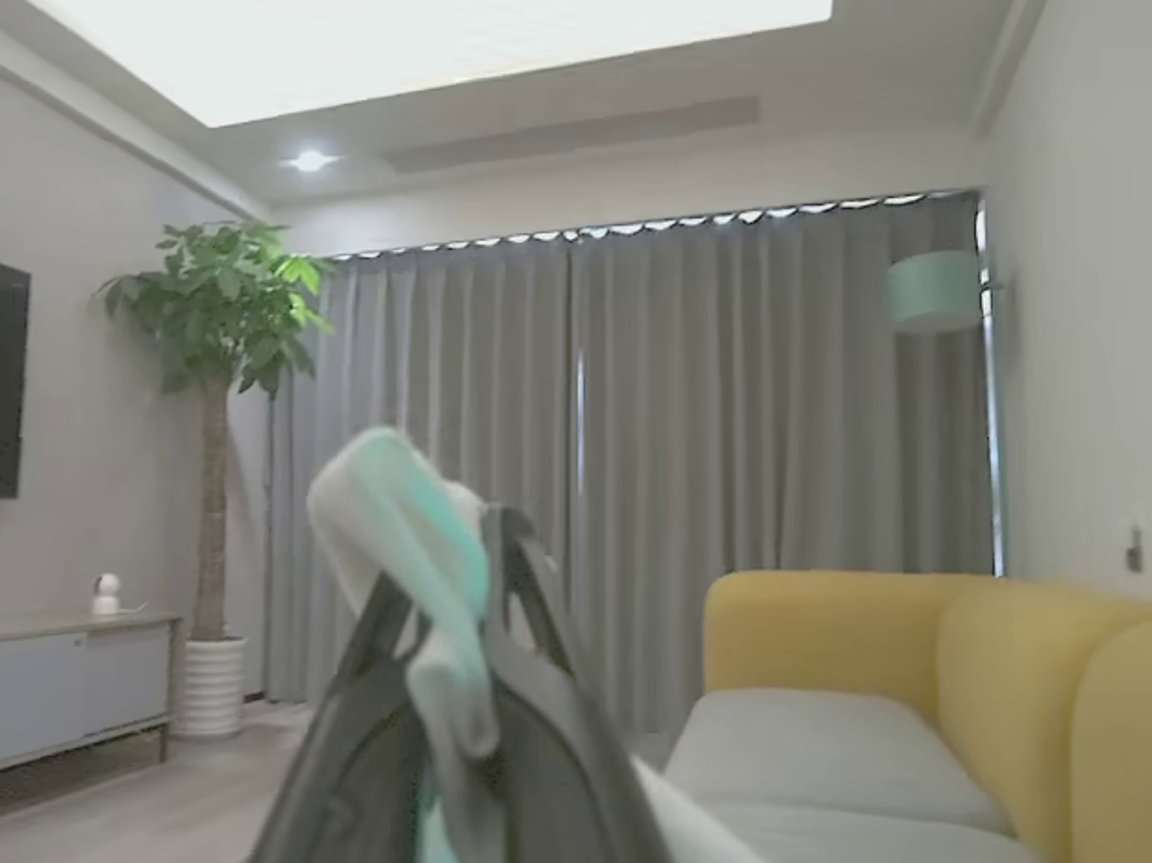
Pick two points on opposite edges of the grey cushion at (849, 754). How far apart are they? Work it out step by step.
Physical size ≈ 51.8 cm
Endpoints: (680, 738), (962, 766)
Size in pixels = √((962 − 680)² + (766 − 738)²) = 283 px
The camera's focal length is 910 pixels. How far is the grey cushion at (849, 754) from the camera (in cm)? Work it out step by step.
Distance = focal length × physical size / size in pixels = 910 × 51.8 / 283 = 166.6 cm
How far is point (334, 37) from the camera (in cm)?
314.5
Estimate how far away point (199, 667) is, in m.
3.261
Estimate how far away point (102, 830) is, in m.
2.316
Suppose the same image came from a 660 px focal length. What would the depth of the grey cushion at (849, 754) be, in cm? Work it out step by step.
Distance = focal length × physical size / size in pixels = 660 × 51.8 / 283 = 120.8 cm
